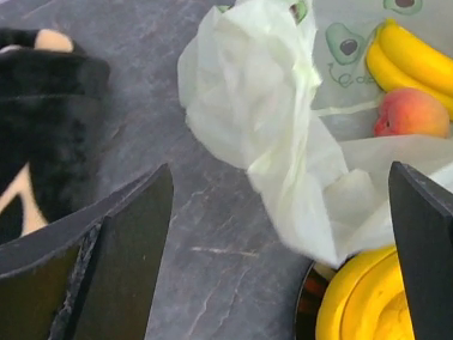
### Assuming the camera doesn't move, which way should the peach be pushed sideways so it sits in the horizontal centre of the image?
left

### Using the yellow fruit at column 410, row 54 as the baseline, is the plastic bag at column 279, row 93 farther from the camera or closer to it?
closer

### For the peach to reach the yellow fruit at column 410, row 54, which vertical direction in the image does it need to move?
up

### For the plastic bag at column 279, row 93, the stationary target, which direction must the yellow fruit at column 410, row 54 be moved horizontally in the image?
left

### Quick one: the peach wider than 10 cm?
no

